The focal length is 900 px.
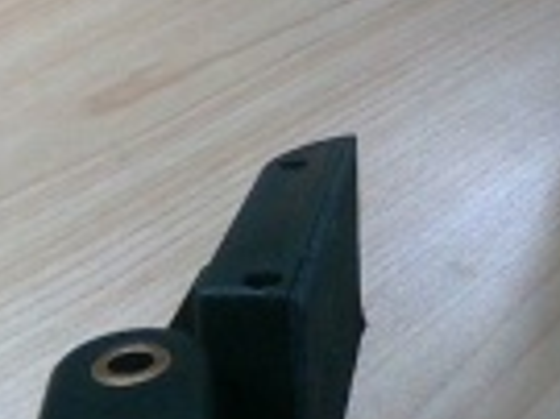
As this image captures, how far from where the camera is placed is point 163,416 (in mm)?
68

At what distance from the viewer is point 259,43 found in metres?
0.23

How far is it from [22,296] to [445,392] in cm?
8.7

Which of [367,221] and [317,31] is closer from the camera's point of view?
[367,221]

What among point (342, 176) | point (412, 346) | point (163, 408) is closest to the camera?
point (163, 408)

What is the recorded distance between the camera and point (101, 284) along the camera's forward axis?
0.19 meters

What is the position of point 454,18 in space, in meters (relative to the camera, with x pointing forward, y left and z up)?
(0.228, -0.045, 0.049)

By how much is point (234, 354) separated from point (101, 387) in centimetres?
1.1

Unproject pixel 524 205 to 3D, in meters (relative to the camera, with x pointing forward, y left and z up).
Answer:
(0.194, -0.054, 0.001)

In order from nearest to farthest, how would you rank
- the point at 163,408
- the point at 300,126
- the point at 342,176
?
the point at 163,408 → the point at 342,176 → the point at 300,126

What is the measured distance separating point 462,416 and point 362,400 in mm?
19

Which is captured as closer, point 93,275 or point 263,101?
point 93,275

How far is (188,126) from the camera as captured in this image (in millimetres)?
214

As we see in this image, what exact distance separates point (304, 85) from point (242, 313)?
0.15 metres

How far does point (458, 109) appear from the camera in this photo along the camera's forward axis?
0.21 meters

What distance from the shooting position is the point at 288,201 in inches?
3.68

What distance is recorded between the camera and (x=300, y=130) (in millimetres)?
211

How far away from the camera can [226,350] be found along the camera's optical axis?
0.255 feet

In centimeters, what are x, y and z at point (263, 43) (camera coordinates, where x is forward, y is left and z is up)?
(22.7, 0.3, 4.1)

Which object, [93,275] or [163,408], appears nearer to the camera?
[163,408]

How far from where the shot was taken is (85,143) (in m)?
0.21

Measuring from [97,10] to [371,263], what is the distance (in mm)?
102
